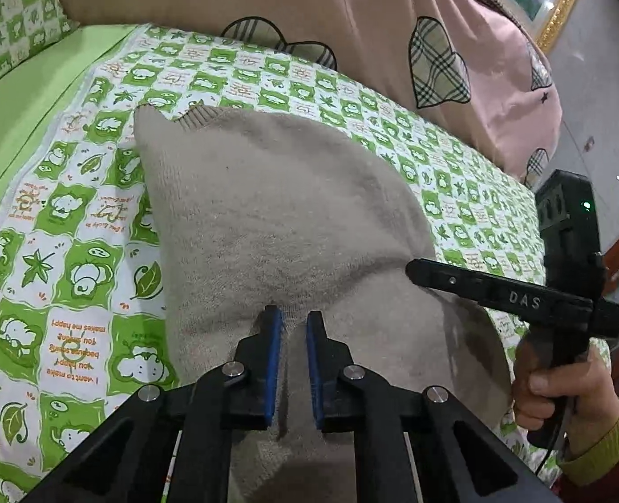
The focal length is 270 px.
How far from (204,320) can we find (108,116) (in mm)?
222

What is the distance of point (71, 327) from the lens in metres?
0.10

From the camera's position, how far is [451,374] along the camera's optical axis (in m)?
0.16

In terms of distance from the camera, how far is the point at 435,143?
18.86 inches

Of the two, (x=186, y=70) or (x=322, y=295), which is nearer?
(x=322, y=295)

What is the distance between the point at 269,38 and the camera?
13.45 inches

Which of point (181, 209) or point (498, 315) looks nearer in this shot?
point (181, 209)

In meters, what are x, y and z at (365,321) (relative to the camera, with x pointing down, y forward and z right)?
(0.038, 0.145, 0.031)

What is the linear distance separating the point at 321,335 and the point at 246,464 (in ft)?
0.20

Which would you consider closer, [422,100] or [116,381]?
[116,381]

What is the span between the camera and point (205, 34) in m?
0.31

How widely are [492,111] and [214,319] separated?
741 mm

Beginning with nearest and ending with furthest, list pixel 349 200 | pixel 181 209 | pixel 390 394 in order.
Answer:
pixel 390 394
pixel 181 209
pixel 349 200

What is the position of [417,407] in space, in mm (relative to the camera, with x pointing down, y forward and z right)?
(47, 68, 33)

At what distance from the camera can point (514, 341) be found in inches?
9.96

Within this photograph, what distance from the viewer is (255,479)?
79 mm

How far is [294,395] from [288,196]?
0.344 ft

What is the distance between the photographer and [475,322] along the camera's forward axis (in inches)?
7.25

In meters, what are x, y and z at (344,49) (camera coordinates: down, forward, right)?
(-0.342, 0.374, 0.065)

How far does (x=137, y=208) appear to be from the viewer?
0.16 meters

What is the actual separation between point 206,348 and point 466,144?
0.69 meters

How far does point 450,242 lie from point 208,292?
319 millimetres

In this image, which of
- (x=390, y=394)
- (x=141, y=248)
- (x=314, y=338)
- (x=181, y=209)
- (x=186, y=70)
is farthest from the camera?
(x=186, y=70)
